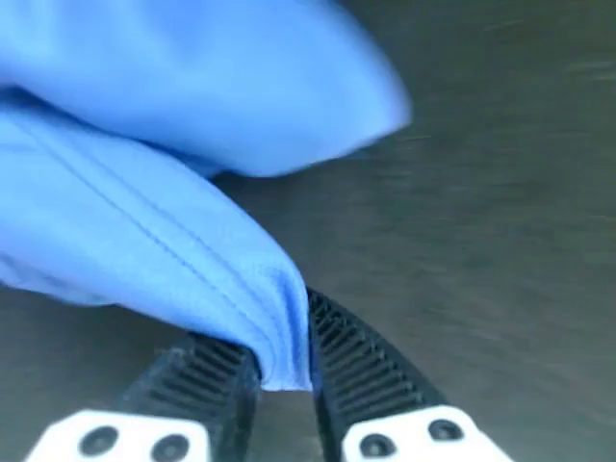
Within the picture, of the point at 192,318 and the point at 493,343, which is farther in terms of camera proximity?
the point at 493,343

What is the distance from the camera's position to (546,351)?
18.4cm

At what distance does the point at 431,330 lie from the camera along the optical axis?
7.13 inches

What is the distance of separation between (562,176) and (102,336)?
0.192 m

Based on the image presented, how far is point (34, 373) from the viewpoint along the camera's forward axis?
0.611ft

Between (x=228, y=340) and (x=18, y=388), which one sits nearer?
(x=228, y=340)

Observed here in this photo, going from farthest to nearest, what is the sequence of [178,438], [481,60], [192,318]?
1. [481,60]
2. [192,318]
3. [178,438]

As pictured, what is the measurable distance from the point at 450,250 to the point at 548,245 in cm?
3.7

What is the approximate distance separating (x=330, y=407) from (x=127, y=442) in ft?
0.121

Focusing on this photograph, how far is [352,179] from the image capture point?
163 millimetres

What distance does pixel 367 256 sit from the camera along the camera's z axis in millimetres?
171

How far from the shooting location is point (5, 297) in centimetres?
17.8

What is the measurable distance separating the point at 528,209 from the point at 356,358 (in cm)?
10.4

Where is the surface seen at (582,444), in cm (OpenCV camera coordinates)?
(12.1, 9.7, 19.7)

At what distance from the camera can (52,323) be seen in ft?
0.591

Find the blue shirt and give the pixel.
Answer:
(144,241)

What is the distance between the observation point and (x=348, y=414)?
85mm

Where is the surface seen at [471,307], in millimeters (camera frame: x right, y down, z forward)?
(62, 31, 178)
